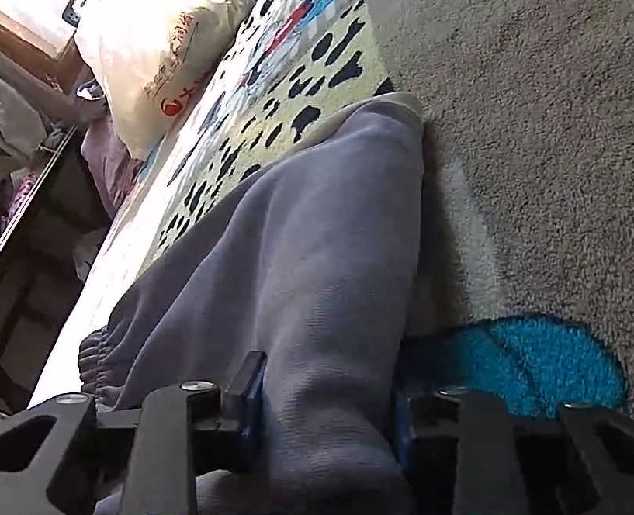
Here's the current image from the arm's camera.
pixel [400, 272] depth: 14.3 cm.
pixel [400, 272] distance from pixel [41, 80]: 192.0 cm.
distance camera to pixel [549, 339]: 12.3 cm.
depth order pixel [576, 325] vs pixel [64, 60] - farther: Pixel [64, 60].
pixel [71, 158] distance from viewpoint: 182.5 cm.
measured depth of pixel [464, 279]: 15.8 cm.
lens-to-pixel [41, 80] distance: 171.0 cm.
